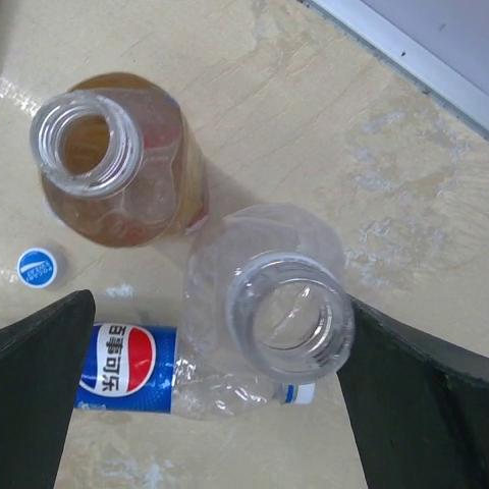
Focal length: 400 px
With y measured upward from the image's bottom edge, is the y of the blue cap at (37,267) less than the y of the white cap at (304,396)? no
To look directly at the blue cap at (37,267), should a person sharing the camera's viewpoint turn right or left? left
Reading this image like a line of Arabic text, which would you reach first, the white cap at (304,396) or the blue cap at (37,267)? the white cap
